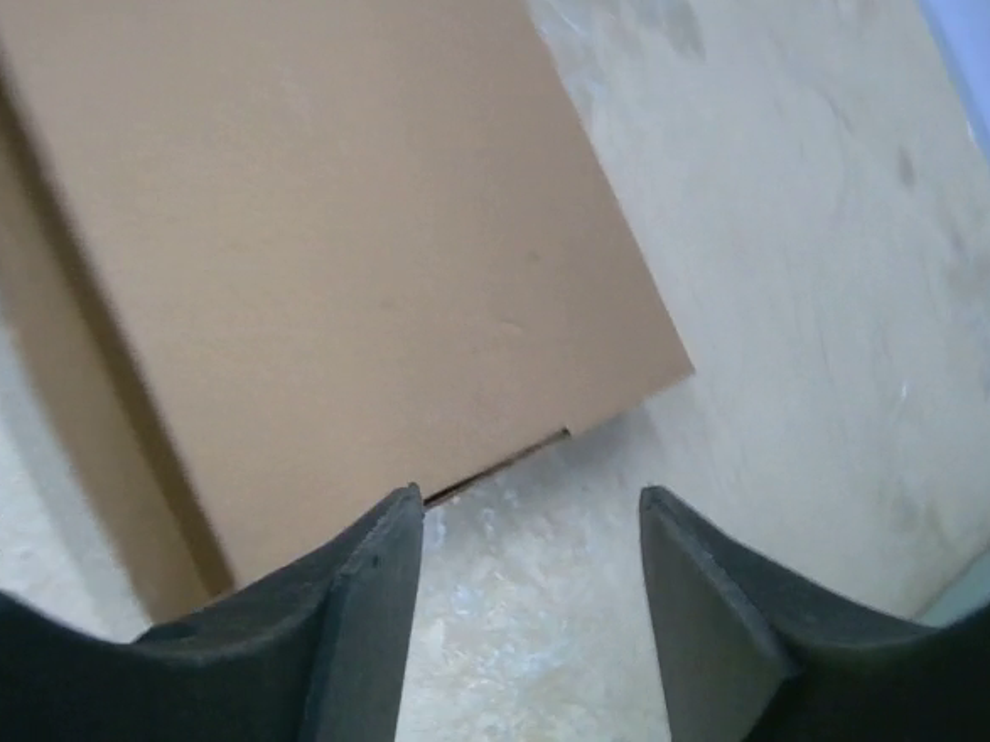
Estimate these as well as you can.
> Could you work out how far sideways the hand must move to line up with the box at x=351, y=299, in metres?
left: 0.062 m
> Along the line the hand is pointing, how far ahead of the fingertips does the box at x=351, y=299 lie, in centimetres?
~10.0 cm
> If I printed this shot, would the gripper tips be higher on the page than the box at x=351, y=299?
no
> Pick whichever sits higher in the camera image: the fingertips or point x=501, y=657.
the fingertips
